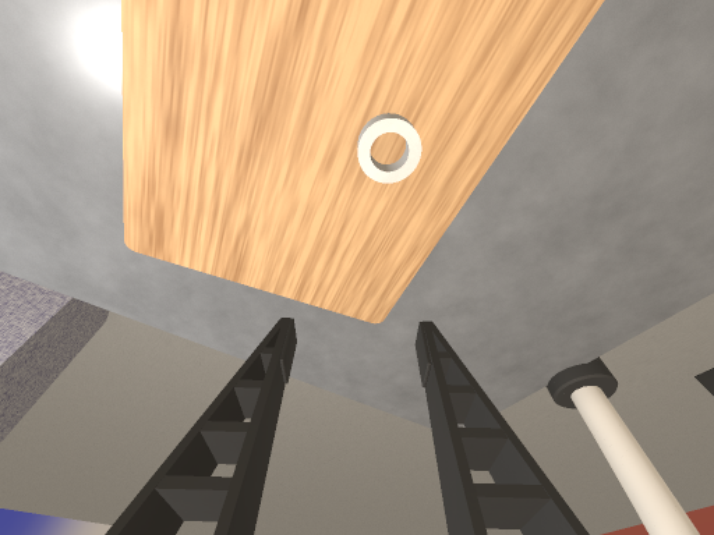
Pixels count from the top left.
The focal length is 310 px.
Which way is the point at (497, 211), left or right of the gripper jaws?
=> Pretty sure it's right.
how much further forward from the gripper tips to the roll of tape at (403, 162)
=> About 17.7 centimetres along the axis.
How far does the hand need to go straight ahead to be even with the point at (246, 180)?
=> About 18.9 centimetres along the axis.
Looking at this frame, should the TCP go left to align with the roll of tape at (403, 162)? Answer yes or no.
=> no
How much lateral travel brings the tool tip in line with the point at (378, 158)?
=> Estimate: 1.6 centimetres to the right.
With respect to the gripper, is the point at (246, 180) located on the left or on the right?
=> For the point at (246, 180), it's left.
